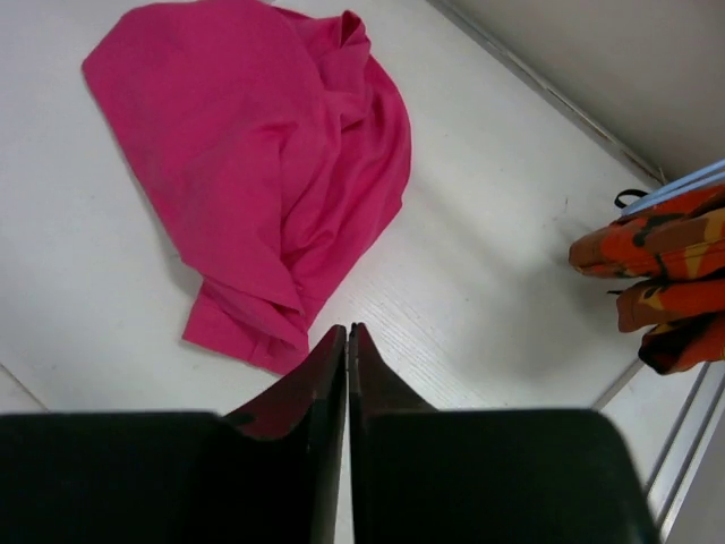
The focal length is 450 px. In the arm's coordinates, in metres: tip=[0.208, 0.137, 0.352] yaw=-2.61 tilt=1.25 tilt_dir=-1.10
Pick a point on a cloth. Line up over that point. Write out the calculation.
Cloth: pixel (255, 116)
Spot straight below the gripper: (299, 409)
Gap right in the image: about -0.062 m
Gap up in the image: about 0.274 m
Image right, in the arm's axes = (cos(yaw), sin(yaw)) = (cos(-2.61), sin(-2.61)) = (-0.862, -0.507)
Image up, in the arm's axes = (-sin(yaw), cos(yaw)) = (0.507, -0.862)
Move = gap right * image right + gap up * image up = -0.062 * (-0.862, -0.507) + 0.274 * (0.507, -0.862) = (0.192, -0.205) m
New position = tip + move = (0.208, 0.137) + (0.192, -0.205) = (0.400, -0.068) m
Distance to move = sqrt(0.192^2 + (-0.205)^2) = 0.281 m
Lined up before the move (within 0.02 m)? 0.281 >= 0.02, so no
